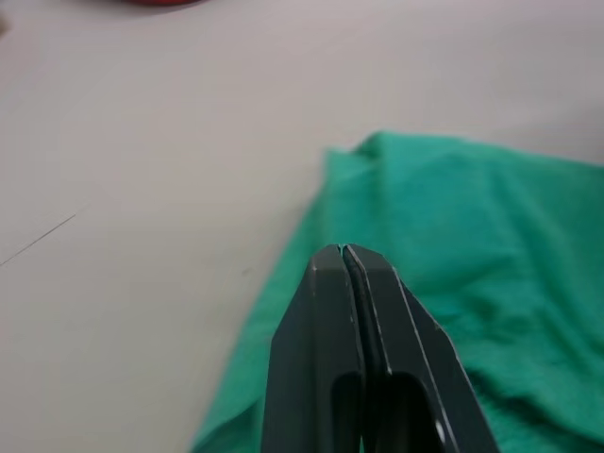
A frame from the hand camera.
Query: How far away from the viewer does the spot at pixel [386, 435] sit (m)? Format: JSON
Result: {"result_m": 0.059}
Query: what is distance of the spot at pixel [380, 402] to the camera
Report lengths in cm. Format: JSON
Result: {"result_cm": 5.9}
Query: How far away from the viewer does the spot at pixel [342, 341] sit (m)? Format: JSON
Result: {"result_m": 0.060}
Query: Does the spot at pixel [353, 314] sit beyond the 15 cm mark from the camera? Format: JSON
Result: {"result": false}
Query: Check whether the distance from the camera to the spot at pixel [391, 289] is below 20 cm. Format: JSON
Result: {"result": true}
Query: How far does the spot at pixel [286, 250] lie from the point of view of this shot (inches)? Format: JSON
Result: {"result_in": 7.3}
